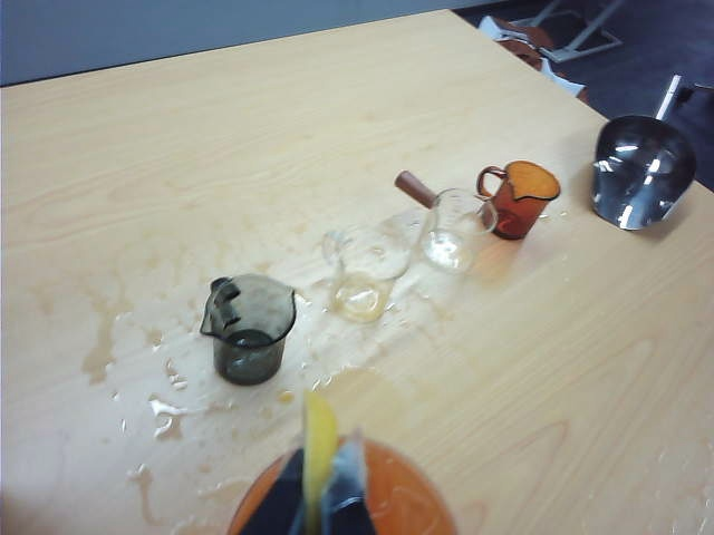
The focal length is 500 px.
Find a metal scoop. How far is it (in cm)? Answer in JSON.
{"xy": [645, 162], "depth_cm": 63.7}
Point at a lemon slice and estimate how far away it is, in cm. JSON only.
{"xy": [320, 422], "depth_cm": 10.3}
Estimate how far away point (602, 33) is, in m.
3.047
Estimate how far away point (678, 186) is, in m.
0.607
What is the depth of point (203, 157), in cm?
51.4
